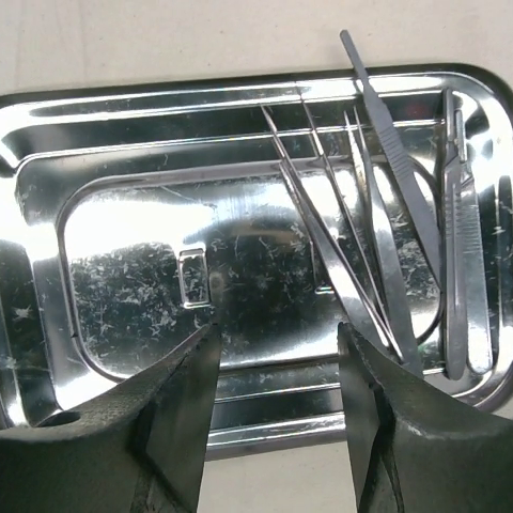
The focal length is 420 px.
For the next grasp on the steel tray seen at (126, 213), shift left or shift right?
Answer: Looks like left.
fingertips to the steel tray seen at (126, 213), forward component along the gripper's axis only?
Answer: It's 0.054 metres.
